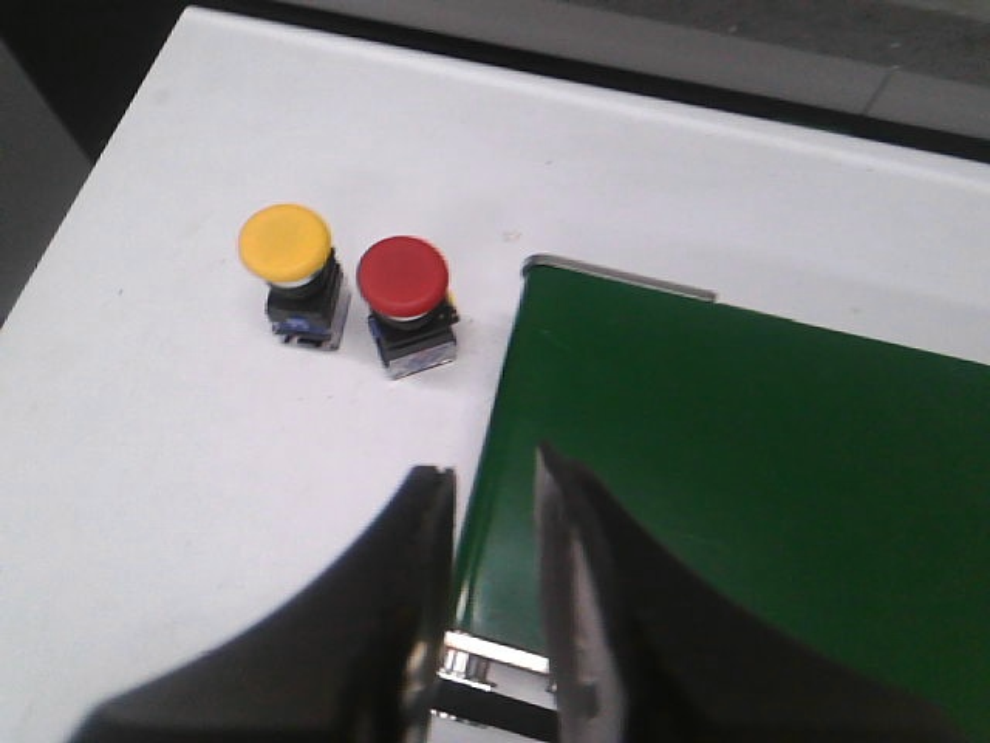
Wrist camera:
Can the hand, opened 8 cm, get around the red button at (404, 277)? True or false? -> true
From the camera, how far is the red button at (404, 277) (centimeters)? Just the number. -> 31.2
